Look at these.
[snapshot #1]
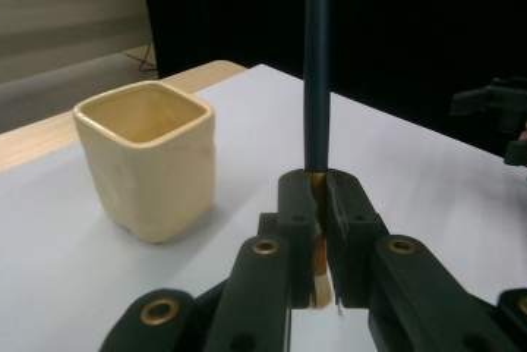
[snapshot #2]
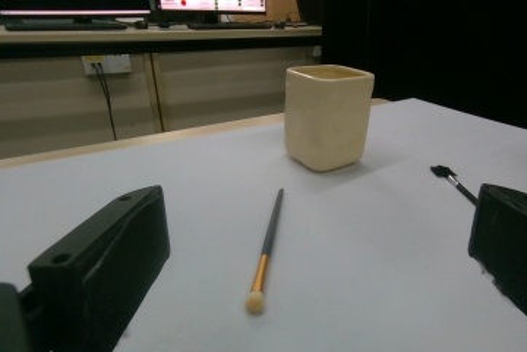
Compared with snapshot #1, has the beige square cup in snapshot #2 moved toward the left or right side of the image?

right

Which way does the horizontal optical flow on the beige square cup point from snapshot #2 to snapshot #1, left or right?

left

